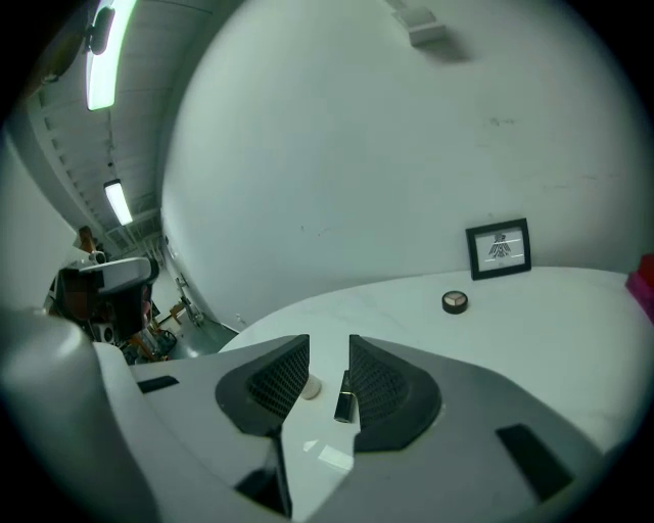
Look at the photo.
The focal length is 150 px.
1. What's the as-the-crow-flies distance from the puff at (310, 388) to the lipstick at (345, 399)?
roughly 6.0 cm
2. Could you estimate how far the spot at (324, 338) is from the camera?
31.8 cm from the camera.
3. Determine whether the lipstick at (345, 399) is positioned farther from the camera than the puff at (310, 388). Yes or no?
no
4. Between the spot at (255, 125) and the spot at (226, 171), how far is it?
27.2 cm
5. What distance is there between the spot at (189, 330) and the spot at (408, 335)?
Straight line: 419.1 cm.
